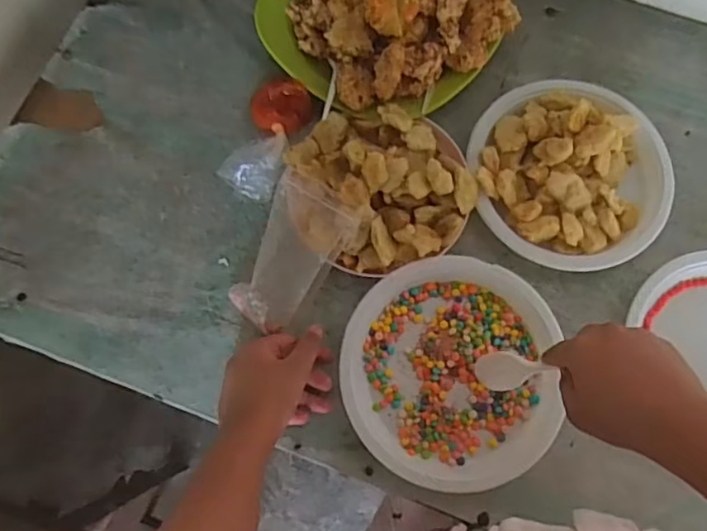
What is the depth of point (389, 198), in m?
0.565
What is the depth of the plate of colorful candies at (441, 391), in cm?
56.2
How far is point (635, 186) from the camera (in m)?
0.595
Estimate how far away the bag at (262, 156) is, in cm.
62.5
